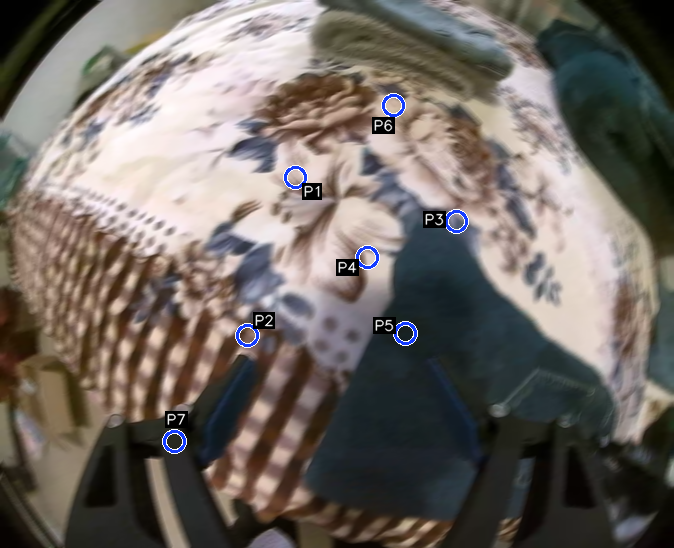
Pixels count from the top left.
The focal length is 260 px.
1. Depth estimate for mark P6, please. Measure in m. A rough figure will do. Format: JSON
{"estimate_m": 0.26}
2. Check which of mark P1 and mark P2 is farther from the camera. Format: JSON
{"estimate": "mark P1"}
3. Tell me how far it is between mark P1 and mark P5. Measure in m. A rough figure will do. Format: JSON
{"estimate_m": 0.16}
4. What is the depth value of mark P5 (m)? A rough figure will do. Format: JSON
{"estimate_m": 0.19}
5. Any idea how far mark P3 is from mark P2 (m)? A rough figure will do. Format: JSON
{"estimate_m": 0.21}
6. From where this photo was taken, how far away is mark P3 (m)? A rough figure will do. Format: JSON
{"estimate_m": 0.22}
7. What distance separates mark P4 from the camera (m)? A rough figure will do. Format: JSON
{"estimate_m": 0.21}
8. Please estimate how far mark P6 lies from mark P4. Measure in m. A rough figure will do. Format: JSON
{"estimate_m": 0.21}
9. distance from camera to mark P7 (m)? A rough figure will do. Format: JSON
{"estimate_m": 0.05}
